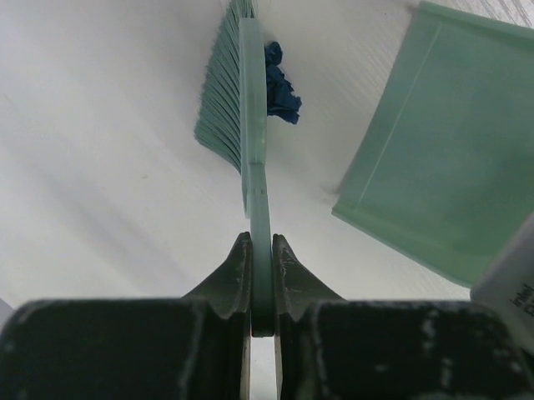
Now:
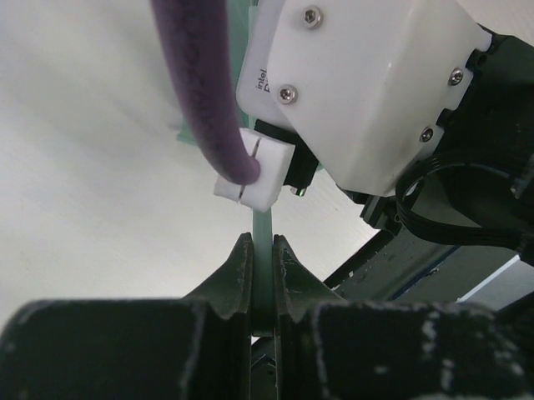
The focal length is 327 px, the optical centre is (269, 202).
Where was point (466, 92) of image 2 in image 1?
out of view
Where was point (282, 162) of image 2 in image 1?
moved
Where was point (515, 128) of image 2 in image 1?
out of view
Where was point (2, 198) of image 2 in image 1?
[156, 193]
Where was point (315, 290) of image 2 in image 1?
on the gripper
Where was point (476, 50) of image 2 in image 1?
out of view
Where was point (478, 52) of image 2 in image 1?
out of view
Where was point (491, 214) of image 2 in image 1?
moved
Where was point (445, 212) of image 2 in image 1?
out of view
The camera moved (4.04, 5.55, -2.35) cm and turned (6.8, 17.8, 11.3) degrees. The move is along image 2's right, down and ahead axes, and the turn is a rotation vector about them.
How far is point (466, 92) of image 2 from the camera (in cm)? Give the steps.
Match in image 1: out of view, so can't triangulate
Depth ~ 11.0 cm
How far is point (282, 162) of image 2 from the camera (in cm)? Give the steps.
Match in image 1: it moved, so can't triangulate
Depth ~ 9.3 cm
